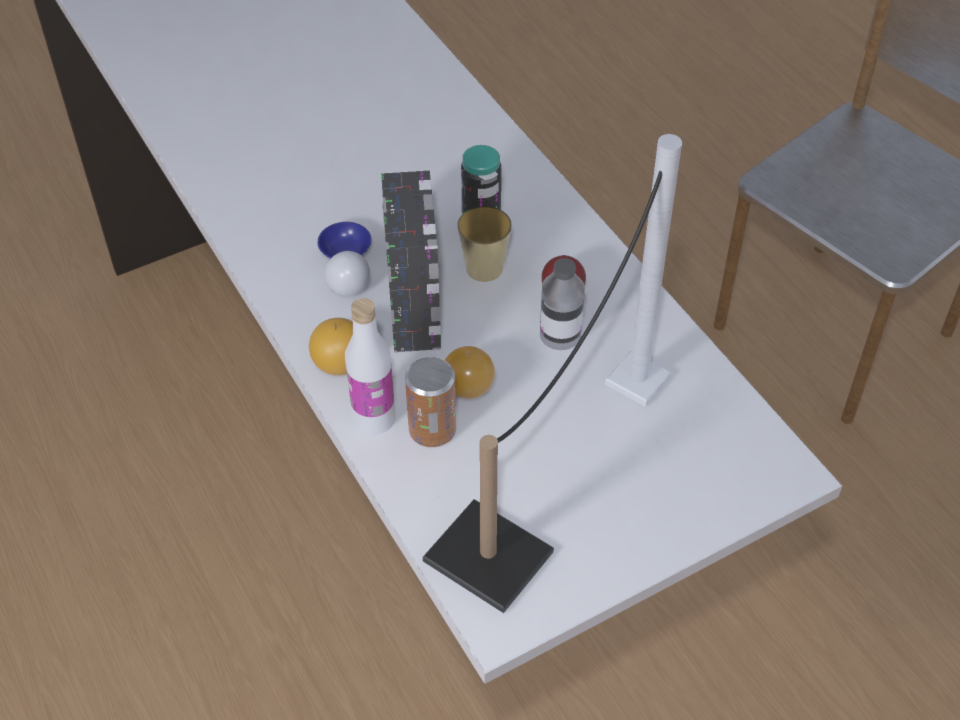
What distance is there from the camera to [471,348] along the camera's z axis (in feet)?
6.279

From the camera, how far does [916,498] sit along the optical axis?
2.961 m

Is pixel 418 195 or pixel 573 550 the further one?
pixel 418 195

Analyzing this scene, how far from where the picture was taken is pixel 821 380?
3.171m

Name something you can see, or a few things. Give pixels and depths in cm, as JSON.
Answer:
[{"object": "bowl", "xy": [344, 239], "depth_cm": 213.8}, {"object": "box", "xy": [412, 260], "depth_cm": 185.2}]

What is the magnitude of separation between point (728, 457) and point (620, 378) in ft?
0.623

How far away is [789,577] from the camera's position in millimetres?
2836

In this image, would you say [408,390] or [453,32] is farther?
[453,32]

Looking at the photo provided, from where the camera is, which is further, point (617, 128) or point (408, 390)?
point (617, 128)

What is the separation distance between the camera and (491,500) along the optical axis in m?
1.655

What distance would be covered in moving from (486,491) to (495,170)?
0.597 metres

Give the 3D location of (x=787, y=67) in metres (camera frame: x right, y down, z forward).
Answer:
(0.875, -0.832, 3.906)

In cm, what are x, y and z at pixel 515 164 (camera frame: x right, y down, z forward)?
(5.8, -32.1, 225.4)

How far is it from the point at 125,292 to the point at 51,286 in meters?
0.186

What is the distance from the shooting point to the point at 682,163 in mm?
3648

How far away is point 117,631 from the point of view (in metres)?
2.760

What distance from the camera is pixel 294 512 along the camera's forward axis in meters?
2.942

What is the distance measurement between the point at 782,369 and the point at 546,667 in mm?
951
